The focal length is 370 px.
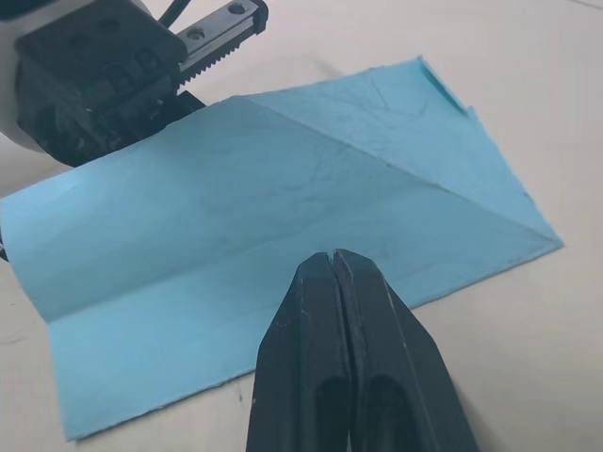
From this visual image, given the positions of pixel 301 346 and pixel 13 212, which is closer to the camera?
pixel 301 346

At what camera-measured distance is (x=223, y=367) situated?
0.296ft

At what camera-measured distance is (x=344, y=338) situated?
0.064 meters

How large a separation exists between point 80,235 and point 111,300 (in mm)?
20

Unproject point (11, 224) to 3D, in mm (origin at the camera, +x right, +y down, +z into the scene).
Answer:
(-85, 0, 106)

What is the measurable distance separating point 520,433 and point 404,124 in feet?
0.317

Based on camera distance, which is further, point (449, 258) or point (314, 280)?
point (449, 258)

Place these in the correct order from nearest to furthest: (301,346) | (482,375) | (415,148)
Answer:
1. (301,346)
2. (482,375)
3. (415,148)

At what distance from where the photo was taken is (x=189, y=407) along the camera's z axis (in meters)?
0.089

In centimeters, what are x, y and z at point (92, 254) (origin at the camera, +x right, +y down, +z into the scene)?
(-5.9, 0.9, 10.3)

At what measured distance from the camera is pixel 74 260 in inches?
4.01

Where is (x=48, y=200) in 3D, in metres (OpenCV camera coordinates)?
(-0.075, -0.007, 0.108)

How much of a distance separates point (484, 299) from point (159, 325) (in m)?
0.087

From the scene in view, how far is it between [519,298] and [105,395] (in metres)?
0.108

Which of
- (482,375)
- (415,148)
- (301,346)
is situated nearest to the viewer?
(301,346)

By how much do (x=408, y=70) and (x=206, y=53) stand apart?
0.074 m

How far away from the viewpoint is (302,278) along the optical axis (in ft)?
0.251

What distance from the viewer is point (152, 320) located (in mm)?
100

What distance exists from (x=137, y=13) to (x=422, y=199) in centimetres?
10.0

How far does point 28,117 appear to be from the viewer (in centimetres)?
11.5

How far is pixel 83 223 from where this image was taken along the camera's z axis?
0.342ft

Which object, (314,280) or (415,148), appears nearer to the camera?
(314,280)

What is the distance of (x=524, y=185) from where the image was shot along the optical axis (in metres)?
0.112
